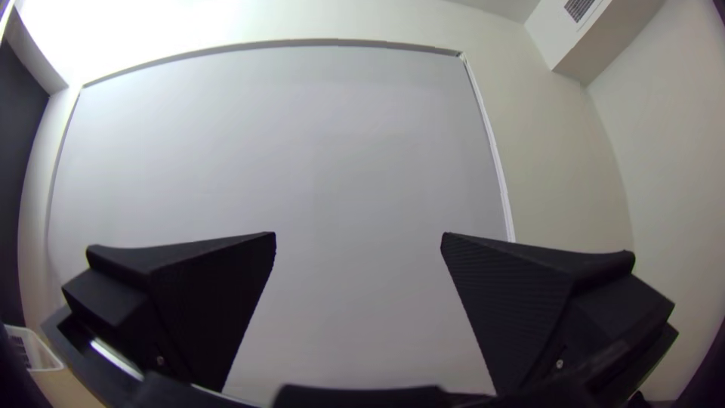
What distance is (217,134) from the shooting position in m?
0.661

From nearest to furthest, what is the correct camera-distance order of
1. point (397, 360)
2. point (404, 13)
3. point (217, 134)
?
point (397, 360)
point (217, 134)
point (404, 13)

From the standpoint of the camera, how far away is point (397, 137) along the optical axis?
0.706m

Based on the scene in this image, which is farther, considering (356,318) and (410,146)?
(410,146)

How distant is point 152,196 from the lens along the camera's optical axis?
0.591 m

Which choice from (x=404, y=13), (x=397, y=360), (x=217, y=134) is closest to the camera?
(x=397, y=360)

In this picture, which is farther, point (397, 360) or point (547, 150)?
point (547, 150)

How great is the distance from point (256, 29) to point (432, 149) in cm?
74.1

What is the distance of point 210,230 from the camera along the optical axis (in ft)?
1.940

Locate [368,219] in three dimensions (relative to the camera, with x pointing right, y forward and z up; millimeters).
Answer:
(14, 644, -116)

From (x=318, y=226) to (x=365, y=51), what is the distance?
1.845ft

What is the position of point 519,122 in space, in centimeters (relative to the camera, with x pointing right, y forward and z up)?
(53.8, 76.2, 17.3)

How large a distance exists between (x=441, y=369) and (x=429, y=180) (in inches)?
21.47

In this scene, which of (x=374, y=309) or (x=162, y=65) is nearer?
(x=374, y=309)

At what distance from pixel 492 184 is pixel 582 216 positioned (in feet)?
1.494

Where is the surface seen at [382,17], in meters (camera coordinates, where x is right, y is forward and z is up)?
(0.071, 0.833, 0.574)

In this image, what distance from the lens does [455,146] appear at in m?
0.715

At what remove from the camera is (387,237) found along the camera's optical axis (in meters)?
0.636

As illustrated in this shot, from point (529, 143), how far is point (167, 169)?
3.815 ft

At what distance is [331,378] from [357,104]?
0.762 m

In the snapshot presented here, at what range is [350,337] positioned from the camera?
1.843 ft

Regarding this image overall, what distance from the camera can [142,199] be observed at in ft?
1.915

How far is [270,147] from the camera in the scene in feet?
2.188
